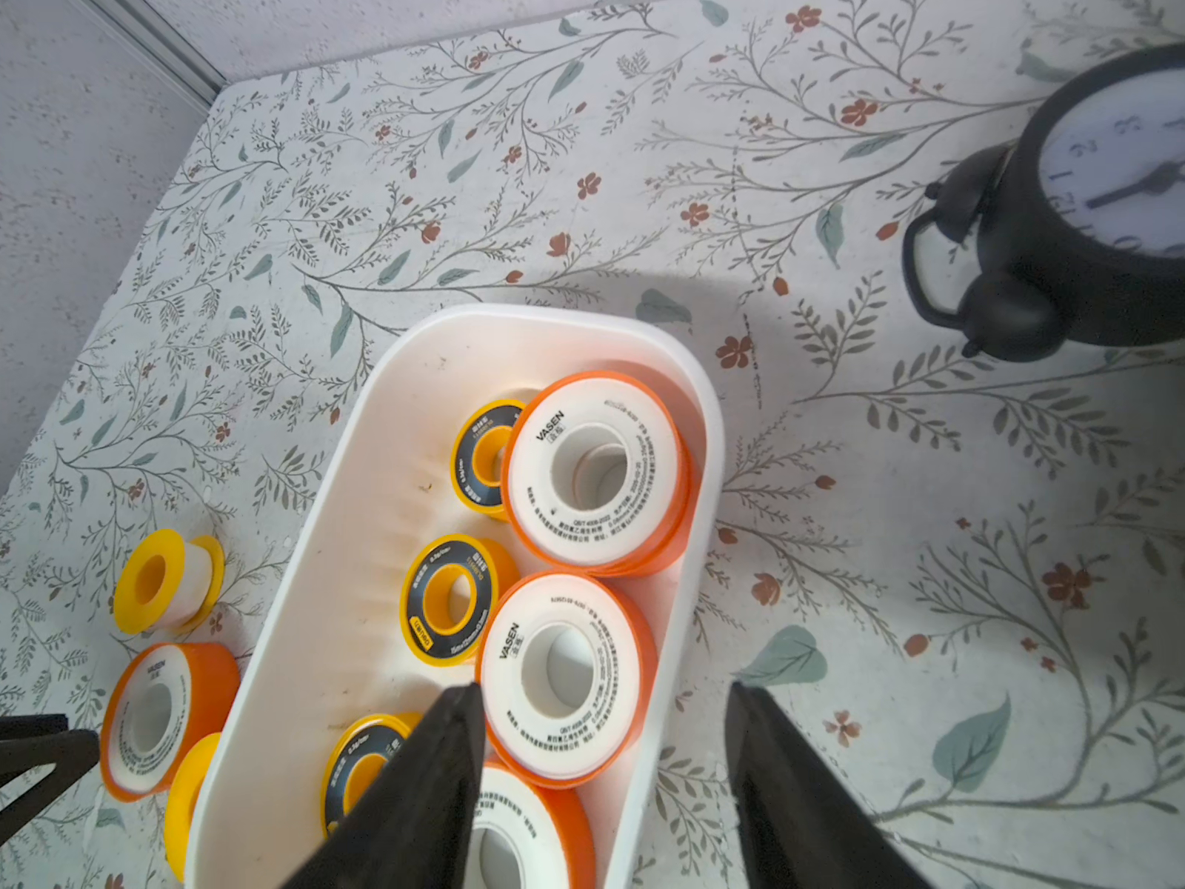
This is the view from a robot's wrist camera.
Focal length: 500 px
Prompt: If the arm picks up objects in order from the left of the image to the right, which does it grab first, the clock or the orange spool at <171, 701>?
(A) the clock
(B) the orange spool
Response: B

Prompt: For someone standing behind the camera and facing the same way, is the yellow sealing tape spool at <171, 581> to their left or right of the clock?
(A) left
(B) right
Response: A

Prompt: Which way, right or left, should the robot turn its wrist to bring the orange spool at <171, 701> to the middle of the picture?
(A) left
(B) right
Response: A

